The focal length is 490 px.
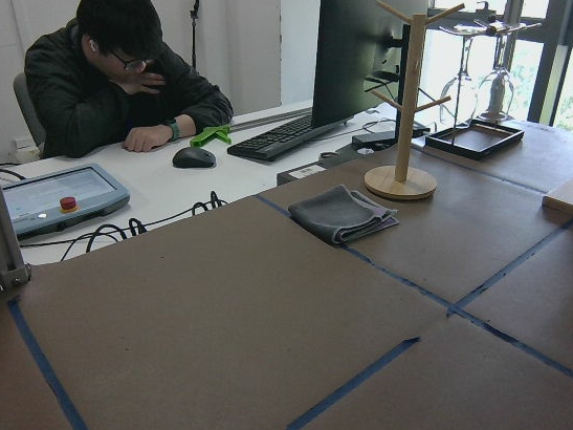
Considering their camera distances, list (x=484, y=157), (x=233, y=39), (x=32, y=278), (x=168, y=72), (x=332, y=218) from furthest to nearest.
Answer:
(x=233, y=39)
(x=168, y=72)
(x=484, y=157)
(x=332, y=218)
(x=32, y=278)

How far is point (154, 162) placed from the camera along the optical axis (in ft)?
4.089

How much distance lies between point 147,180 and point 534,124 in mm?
958

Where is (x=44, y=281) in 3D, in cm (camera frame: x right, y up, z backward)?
(-30.4, -8.4, -61.6)

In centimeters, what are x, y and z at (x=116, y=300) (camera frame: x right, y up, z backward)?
(-20.2, -10.2, -58.2)

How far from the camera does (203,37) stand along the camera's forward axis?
2667 millimetres

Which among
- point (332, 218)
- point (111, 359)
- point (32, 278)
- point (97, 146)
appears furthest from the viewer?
point (97, 146)

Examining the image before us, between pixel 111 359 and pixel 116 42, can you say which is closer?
pixel 111 359

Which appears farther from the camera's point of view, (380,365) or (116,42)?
(116,42)

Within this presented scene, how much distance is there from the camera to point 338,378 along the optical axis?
476 millimetres

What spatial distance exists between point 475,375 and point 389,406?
3.88 inches

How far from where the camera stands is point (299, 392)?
0.460 metres

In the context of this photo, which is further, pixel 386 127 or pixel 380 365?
pixel 386 127

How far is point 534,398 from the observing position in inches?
17.80

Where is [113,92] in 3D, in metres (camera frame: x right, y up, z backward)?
(-0.462, 0.327, -1.307)

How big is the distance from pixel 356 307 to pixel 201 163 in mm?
745

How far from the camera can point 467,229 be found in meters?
0.734

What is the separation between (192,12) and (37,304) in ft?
7.852

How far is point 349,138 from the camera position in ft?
4.573

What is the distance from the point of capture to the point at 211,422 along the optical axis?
43.1 cm

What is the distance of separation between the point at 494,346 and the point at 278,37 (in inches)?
80.01

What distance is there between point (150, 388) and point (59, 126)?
959 mm

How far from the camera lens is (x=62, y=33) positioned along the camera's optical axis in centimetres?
127.8
